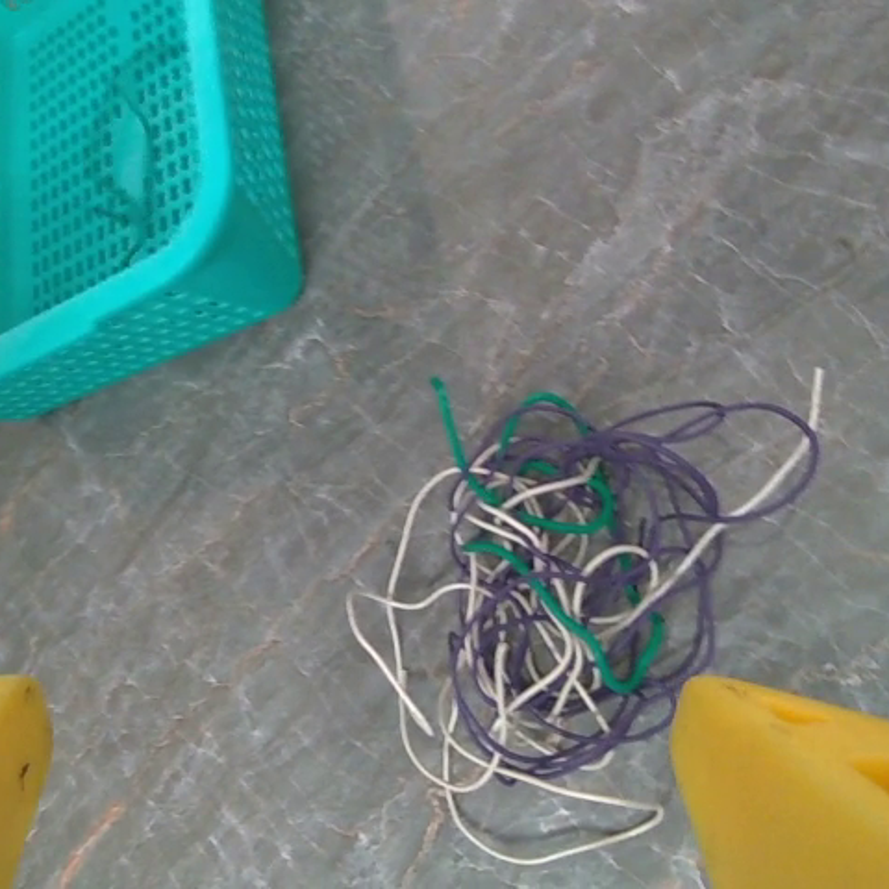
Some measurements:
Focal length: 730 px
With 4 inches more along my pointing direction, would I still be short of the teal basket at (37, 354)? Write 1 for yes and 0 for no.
1
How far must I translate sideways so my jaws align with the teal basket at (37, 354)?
4.4 inches to the left
